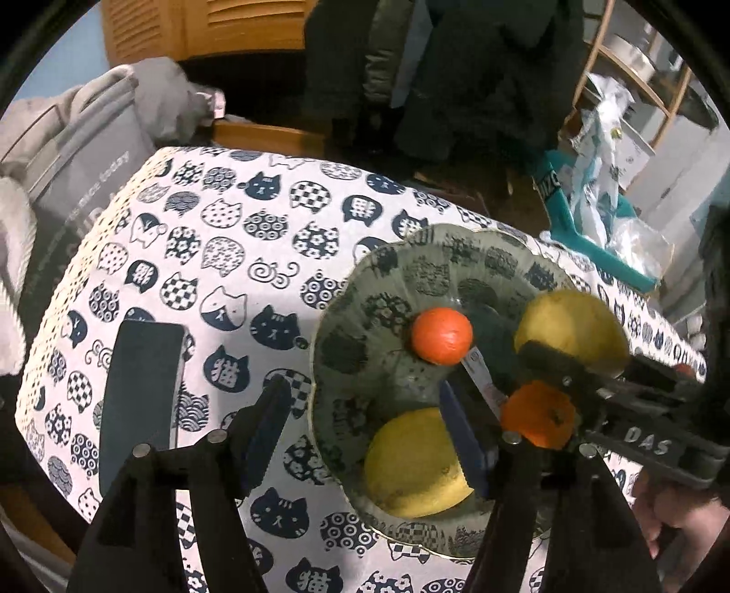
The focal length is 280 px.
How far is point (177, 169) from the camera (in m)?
0.245
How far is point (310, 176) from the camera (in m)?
0.257
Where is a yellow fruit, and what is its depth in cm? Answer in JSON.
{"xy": [414, 476], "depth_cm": 12.3}
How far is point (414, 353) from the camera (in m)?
0.219
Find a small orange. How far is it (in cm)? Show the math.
Position in the image: (442, 336)
Endpoints: (441, 307), (441, 364)
Span in pixels = 364 − 307 = 57 px
Actual span ≈ 4.1 cm
Distance = focal length × actual span ÷ span in pixels = 280 × 4.1 ÷ 57 = 20.1 cm
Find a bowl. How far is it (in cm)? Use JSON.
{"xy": [368, 377], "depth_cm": 20.7}
